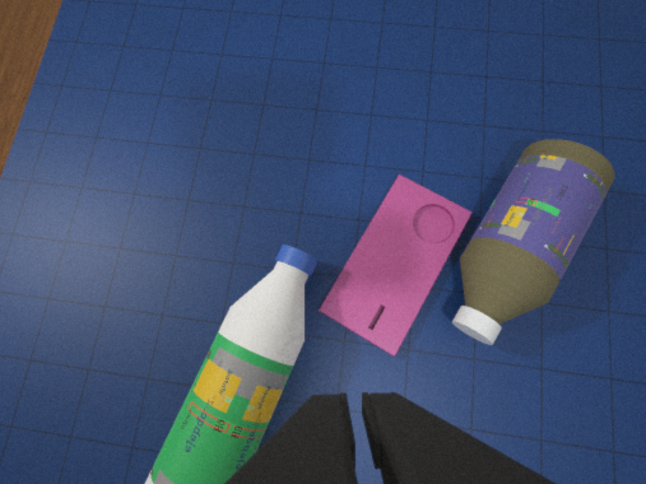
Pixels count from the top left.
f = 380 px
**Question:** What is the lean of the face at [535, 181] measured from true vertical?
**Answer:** roughly 52 deg

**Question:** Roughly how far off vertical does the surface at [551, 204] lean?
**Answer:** roughly 81 deg

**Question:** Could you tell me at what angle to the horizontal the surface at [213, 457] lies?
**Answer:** roughly 18 deg

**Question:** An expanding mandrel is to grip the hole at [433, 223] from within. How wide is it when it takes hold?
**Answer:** roughly 1.3 inches

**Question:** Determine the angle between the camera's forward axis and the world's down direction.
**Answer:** roughly 14 deg

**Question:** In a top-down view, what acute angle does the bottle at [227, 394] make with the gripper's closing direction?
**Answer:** roughly 65 deg

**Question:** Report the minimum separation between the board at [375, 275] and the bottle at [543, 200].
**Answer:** roughly 0.5 inches

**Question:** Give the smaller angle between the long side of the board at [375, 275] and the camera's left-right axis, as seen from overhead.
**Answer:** roughly 59 deg

